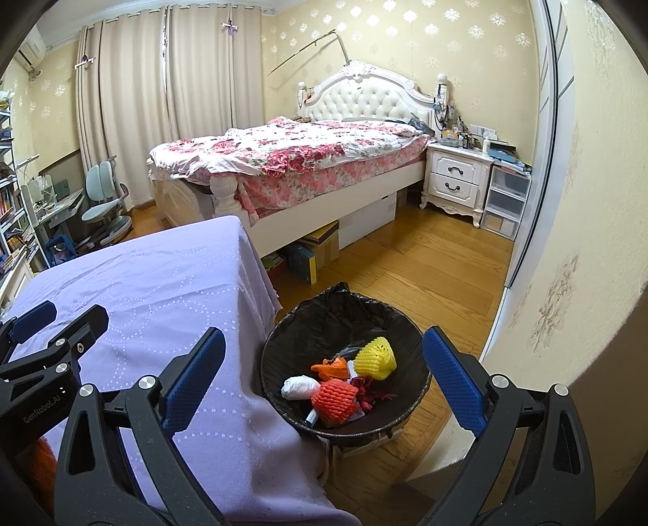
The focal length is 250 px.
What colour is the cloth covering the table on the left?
The cloth is light purple.
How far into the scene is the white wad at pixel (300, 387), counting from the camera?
~35.1 centimetres.
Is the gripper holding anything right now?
No, the gripper's blue-padded jaws are open and aren't holding anything.
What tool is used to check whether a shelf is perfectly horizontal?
A spirit level
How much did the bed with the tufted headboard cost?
I can't tell the bed's price from a photo.
